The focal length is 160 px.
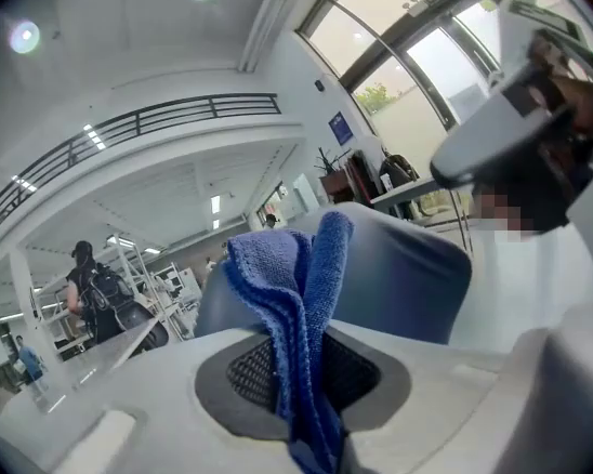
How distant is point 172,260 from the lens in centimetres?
543.7

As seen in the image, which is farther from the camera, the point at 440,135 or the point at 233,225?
the point at 233,225

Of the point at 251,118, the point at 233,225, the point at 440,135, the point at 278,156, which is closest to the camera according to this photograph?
the point at 440,135

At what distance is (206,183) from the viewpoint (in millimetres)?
3478

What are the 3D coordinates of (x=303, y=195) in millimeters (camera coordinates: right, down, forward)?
(135, -823, 3155)

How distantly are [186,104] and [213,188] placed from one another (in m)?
2.108

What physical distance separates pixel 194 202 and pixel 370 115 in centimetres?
446.5

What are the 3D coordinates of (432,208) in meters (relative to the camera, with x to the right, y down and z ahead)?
(2.050, -0.443, 2.018)

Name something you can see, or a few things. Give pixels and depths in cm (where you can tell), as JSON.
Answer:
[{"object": "cloth", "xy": [290, 289]}, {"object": "chair", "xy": [403, 273], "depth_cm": 22.6}]

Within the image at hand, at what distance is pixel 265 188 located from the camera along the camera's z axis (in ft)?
16.967

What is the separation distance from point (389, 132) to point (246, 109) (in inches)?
103.21

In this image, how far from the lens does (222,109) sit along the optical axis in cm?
244.5

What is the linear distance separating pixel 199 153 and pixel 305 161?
6.586ft

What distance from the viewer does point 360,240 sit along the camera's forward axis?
0.818 ft

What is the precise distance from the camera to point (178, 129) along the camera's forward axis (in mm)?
1793

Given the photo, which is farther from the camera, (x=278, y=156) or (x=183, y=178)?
(x=278, y=156)

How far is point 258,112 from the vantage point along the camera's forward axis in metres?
2.780

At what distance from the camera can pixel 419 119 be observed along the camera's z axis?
1.582 m
